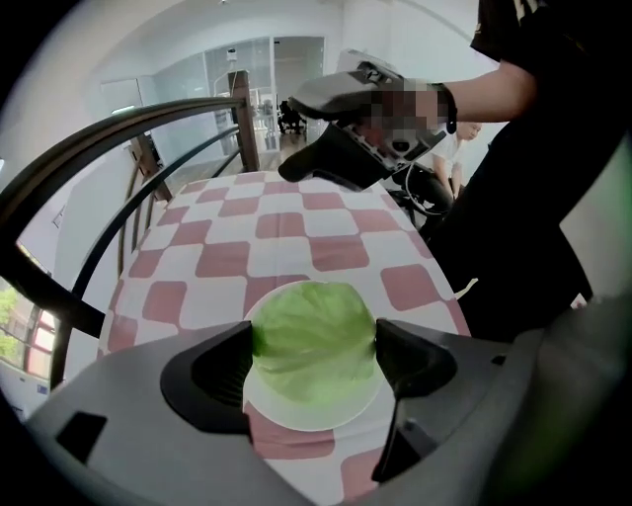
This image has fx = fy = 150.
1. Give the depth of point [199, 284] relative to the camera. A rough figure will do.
I'd say 16 centimetres.
